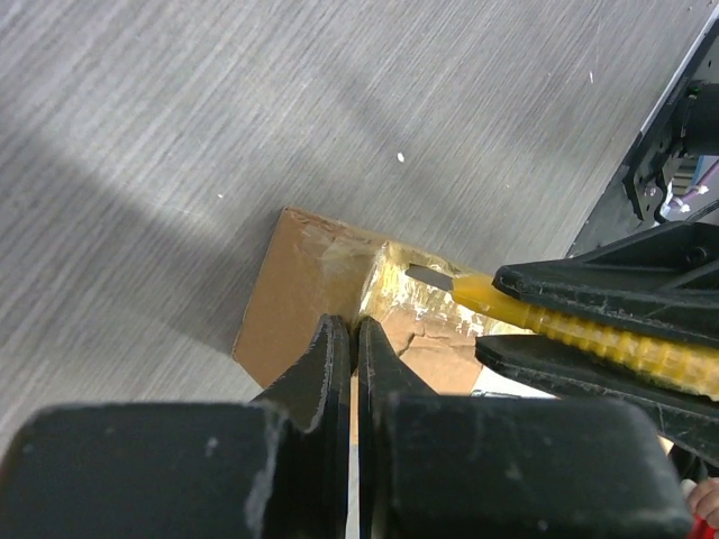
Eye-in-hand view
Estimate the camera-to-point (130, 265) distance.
162 mm.
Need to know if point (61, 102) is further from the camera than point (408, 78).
Nope.
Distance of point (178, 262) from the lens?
172 mm.
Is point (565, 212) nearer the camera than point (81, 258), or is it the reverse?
Point (81, 258).
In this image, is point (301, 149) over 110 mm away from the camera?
Yep.
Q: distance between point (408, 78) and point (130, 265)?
152 mm.
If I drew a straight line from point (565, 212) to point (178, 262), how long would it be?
288 mm.
